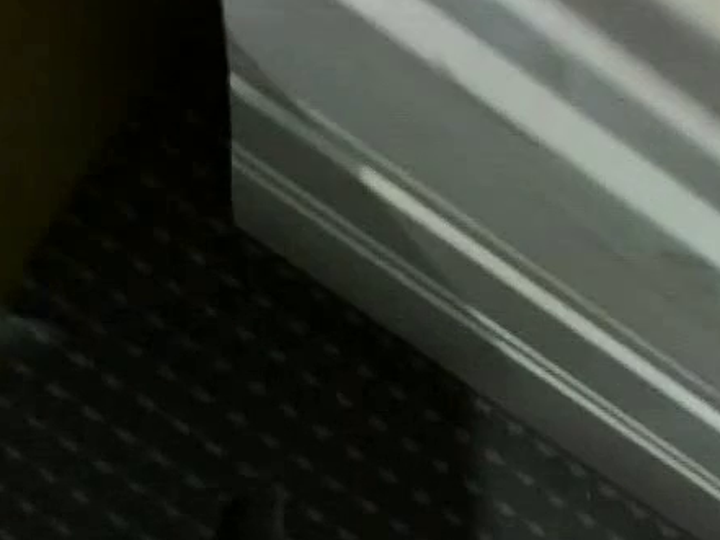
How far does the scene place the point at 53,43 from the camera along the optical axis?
0.535m

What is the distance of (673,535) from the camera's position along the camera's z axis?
0.840 meters

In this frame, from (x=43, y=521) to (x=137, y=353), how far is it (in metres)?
0.131

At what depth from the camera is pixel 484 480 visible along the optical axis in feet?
2.722

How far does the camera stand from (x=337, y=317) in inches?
32.52

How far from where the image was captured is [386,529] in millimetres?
822

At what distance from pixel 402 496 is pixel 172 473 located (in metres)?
0.159

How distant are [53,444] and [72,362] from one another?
5.7cm

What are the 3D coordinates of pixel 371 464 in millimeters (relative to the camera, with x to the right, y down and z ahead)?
(8, 135, 823)

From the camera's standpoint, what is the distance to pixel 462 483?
0.828 metres

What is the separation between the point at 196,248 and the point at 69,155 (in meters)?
0.154

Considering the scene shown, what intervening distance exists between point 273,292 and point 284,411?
0.082 metres

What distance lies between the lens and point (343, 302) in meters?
0.827

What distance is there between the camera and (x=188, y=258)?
2.691ft

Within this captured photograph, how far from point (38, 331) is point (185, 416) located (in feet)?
0.370

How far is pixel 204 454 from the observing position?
814 millimetres

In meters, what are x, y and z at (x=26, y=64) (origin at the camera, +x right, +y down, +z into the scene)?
(-0.139, -0.085, 0.519)

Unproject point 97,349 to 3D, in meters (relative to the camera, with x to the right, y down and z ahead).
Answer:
(-0.177, 0.055, 0.812)
